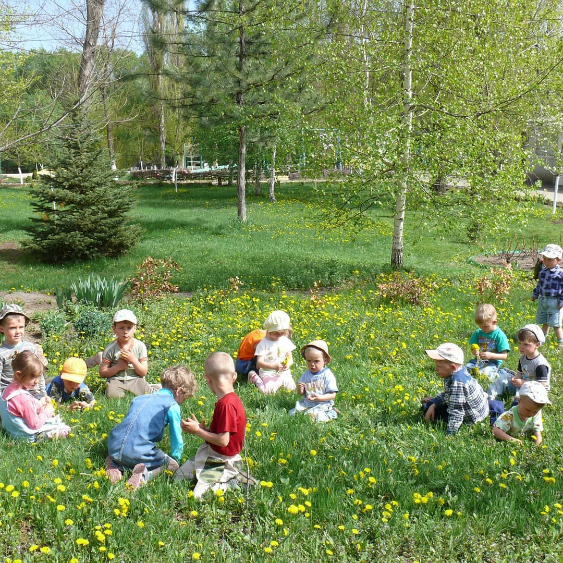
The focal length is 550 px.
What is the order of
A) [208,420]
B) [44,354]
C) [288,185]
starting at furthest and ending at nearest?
[288,185], [44,354], [208,420]

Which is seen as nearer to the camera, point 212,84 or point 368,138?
point 368,138

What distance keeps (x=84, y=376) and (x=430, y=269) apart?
360 inches

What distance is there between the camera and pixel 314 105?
1823 centimetres

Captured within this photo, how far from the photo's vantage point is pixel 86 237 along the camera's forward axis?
13289 millimetres

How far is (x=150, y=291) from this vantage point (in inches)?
380

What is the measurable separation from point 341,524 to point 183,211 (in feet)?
70.5

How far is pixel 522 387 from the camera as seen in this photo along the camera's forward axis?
14.6 feet

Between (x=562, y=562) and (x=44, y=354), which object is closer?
(x=562, y=562)

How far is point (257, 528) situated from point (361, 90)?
9276 millimetres

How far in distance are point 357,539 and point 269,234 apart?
14624 millimetres

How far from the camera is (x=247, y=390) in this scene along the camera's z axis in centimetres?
592

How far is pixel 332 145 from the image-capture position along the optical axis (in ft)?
35.7

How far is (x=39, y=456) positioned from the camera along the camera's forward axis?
4.09 meters

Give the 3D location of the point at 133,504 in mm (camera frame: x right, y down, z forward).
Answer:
(-978, 1478, 3648)

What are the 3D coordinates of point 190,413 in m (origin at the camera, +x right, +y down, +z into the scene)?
(-0.86, 1.24, 5.18)

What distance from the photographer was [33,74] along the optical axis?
993cm

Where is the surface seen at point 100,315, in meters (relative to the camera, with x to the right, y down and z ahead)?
(-2.59, 0.49, 7.89)

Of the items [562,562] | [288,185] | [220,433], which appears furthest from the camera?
[288,185]

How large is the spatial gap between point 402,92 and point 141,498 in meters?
9.45

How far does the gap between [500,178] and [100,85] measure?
7313mm

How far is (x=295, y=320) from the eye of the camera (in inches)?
334

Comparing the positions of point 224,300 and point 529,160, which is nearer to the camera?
point 224,300
